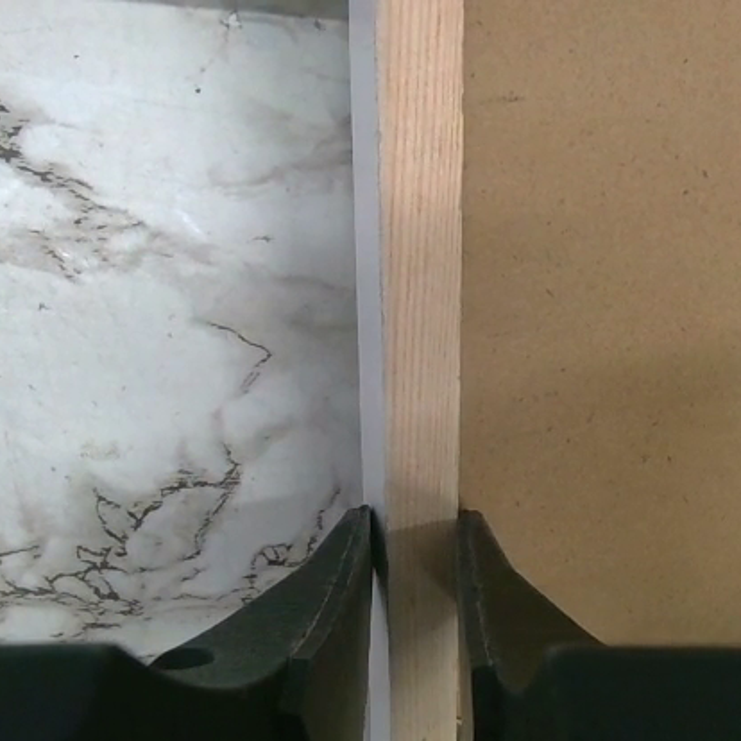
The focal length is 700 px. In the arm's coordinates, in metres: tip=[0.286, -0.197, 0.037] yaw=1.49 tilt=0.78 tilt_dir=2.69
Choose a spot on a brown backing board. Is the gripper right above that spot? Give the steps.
Brown backing board: pixel (738, 210)
Where the gripper would land: (416, 527)
Gap right in the picture ≈ 0.079 m
Gap up in the picture ≈ 0.069 m
Picture right, in the arm's axes = (cos(yaw), sin(yaw)) = (cos(1.49), sin(1.49)) = (0.081, 0.997)
Picture up, in the arm's axes = (-sin(yaw), cos(yaw)) = (-0.997, 0.081)
Move = gap right × picture right + gap up × picture up = 0.079 × (0.081, 0.997) + 0.069 × (-0.997, 0.081) = (-0.062, 0.084) m
Goal = tip + move = (0.286, -0.197) + (-0.062, 0.084) = (0.224, -0.113) m
Distance to move = √((-0.062)² + 0.084²) = 0.104 m
Lined up (within 0.02 m)? 0.104 ≥ 0.02, so no
